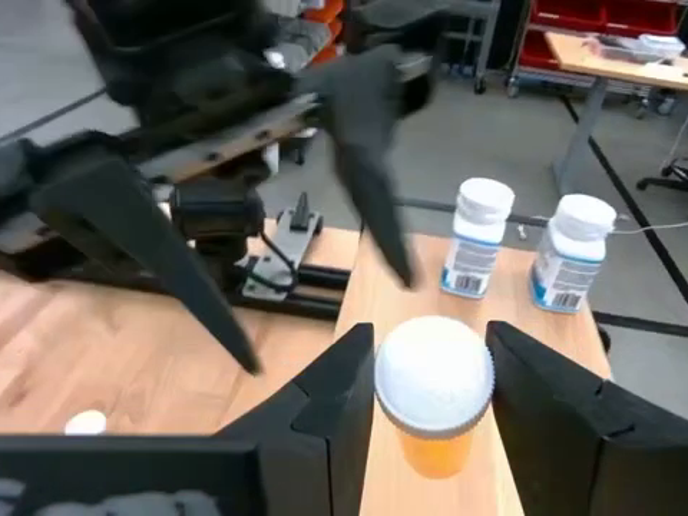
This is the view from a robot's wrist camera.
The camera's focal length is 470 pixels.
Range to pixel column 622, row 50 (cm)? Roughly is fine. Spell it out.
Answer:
Two hundred eight centimetres.
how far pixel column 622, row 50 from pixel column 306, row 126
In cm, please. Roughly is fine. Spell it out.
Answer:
Two hundred fifty-one centimetres.
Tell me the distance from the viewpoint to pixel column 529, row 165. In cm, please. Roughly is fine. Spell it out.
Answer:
Two hundred eighty-seven centimetres.
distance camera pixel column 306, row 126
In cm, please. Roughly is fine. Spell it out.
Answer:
Eighteen centimetres.
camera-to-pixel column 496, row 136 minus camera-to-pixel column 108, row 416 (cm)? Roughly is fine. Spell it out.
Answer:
Two hundred eighty-one centimetres.
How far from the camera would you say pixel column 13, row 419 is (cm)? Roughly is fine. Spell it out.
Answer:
Forty-two centimetres.
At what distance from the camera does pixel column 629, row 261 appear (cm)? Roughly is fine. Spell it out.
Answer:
Two hundred eleven centimetres.
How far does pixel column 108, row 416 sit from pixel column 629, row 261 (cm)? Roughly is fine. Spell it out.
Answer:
Two hundred thirty-two centimetres.
